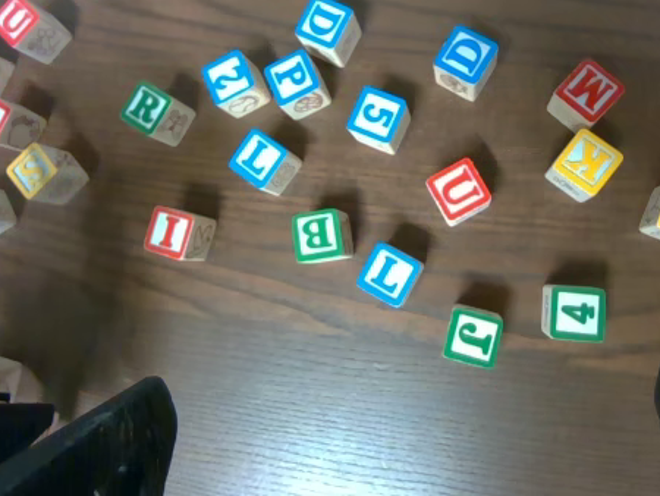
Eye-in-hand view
By how much, and which way, is the scattered letter cubes at <458, 190> off to the side of the gripper? Right 3.4 centimeters
The scattered letter cubes at <458, 190>: how far in front of the fingers, along the direction the hand points? 20.0 centimeters
